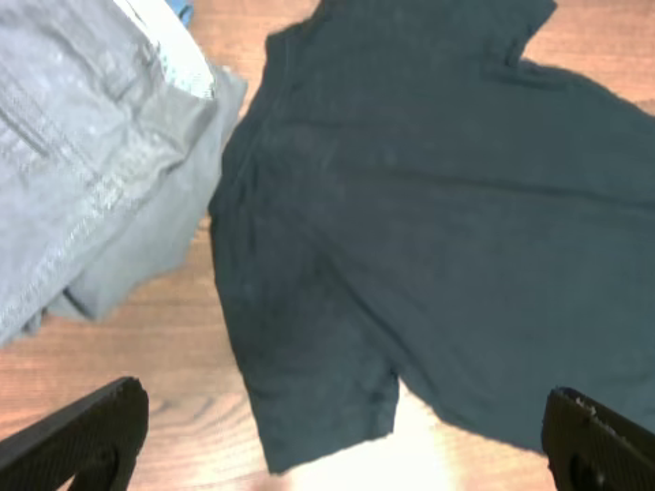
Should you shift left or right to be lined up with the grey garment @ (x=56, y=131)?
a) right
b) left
b
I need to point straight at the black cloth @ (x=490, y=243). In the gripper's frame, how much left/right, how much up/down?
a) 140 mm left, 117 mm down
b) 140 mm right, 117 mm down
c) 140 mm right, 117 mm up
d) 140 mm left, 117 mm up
b
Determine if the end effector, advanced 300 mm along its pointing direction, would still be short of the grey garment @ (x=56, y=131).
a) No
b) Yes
a
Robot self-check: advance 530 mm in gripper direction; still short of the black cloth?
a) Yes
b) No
b
